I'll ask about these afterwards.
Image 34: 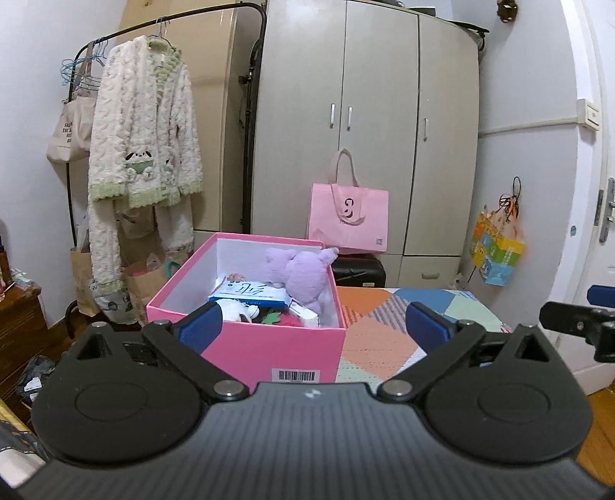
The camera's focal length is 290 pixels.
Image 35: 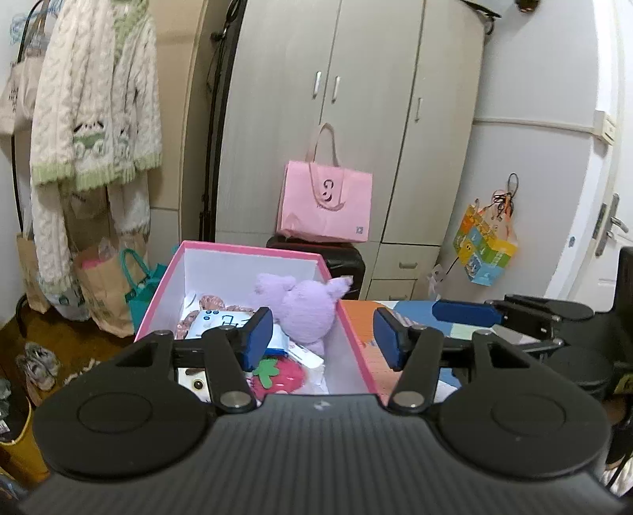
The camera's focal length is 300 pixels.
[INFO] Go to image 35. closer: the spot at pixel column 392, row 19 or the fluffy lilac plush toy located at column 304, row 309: fluffy lilac plush toy located at column 304, row 309
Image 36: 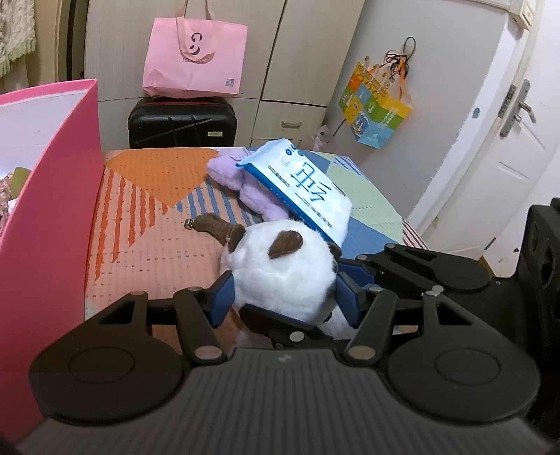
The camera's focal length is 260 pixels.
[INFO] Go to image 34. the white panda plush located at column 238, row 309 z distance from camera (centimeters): 35.6
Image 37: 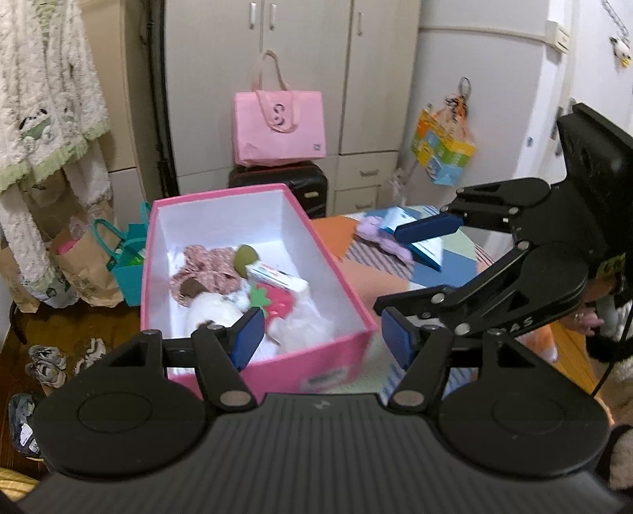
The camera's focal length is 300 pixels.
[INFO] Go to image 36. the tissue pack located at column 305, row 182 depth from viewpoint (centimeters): 25.6
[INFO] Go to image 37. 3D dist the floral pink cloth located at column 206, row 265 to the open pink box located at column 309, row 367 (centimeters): 22.8
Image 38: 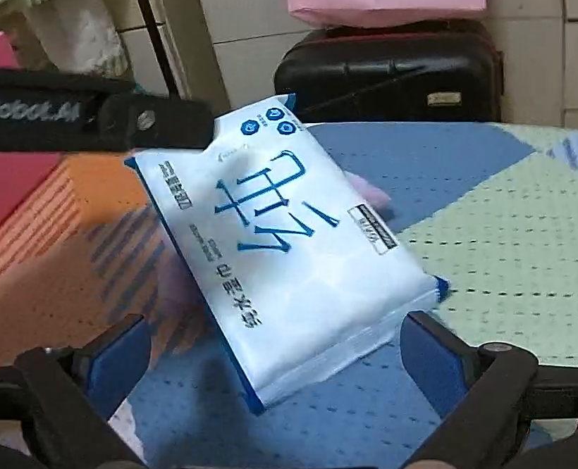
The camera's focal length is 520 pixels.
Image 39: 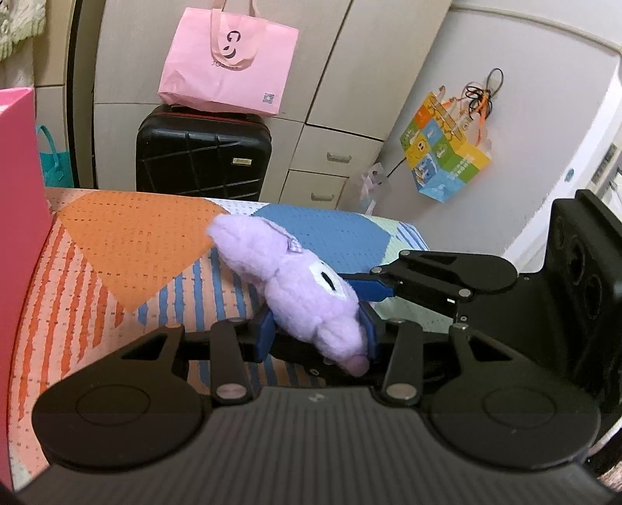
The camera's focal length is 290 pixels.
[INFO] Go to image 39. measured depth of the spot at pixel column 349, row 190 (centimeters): 115.3
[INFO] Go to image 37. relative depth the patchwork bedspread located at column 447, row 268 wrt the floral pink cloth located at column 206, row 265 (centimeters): 9.2
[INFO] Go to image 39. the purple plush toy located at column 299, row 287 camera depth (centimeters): 13.4
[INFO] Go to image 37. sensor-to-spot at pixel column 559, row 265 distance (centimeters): 12.0
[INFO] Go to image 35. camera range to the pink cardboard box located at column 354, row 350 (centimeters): 26.8
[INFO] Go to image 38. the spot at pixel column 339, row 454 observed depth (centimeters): 15.7
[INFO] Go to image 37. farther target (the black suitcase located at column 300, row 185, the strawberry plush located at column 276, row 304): black suitcase
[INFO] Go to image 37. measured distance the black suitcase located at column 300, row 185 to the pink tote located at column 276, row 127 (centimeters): 22.6
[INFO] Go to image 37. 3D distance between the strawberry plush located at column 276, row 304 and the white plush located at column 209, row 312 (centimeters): 8.8
